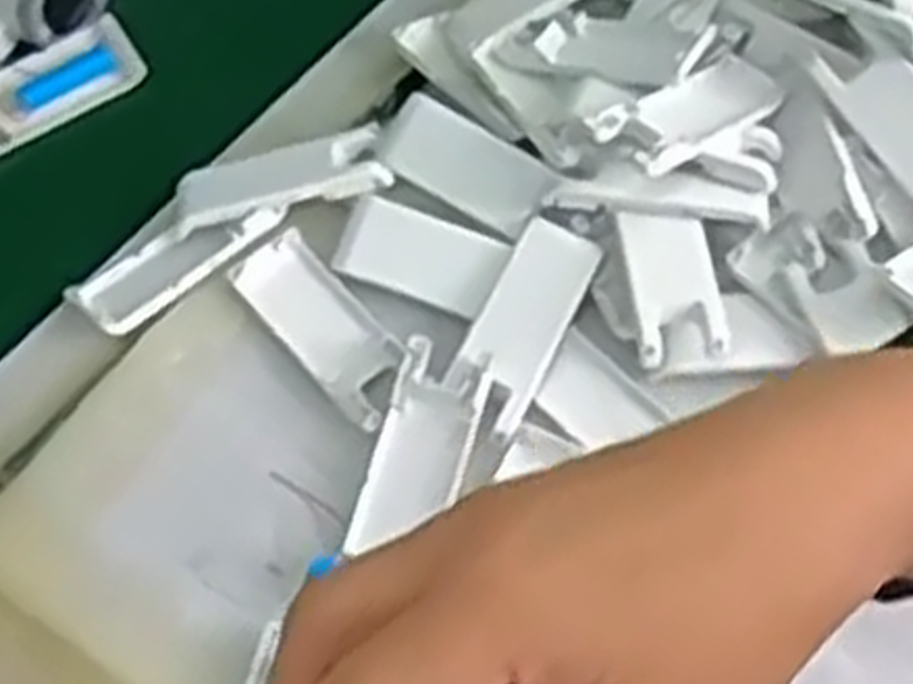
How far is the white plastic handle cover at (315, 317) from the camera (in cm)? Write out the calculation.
Endpoints: (237, 265), (380, 423)
True span: about 9.9 cm
Span in pixels = sqrt((380 - 237)^2 + (423 - 265)^2) = 213 px
Focal length: about 1570 px
Distance = focal length * true span / span in pixels = 1570 * 9.9 / 213 = 73.0 cm
